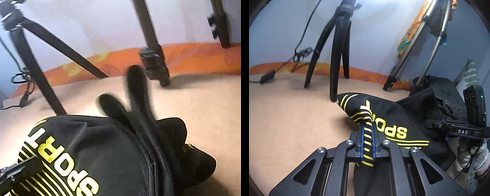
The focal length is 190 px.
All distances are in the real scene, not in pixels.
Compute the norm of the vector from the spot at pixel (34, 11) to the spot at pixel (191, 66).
34.0 cm
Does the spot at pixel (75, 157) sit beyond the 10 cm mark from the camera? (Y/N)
Y
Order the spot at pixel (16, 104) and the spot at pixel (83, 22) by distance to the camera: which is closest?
the spot at pixel (83, 22)
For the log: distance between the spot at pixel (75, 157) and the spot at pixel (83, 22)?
25.1 cm
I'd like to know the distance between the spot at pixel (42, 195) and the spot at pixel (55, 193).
2.3 cm
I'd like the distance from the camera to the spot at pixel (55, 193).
17.6 cm
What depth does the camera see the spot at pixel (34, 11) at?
36.0 cm
